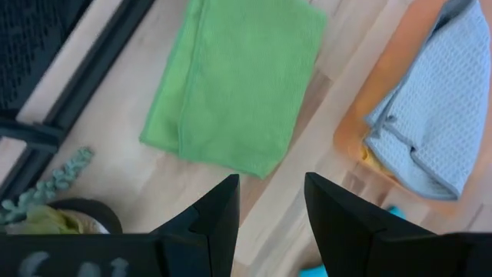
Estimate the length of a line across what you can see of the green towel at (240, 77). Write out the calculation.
Actual size ≈ 15.4 cm
Edges: (170, 54), (302, 98)
Size in the image = √((302 − 170)² + (98 − 54)²) = 139 px
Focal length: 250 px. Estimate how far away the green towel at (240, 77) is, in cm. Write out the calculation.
Depth = focal length × actual size ÷ size in the image = 250 × 15.4 ÷ 139 = 27.7 cm
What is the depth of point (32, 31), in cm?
46.3
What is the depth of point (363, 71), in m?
0.334
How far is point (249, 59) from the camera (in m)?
0.279
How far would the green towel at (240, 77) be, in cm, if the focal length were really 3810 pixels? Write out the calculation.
Depth = focal length × actual size ÷ size in the image = 3810 × 15.4 ÷ 139 = 422.1 cm
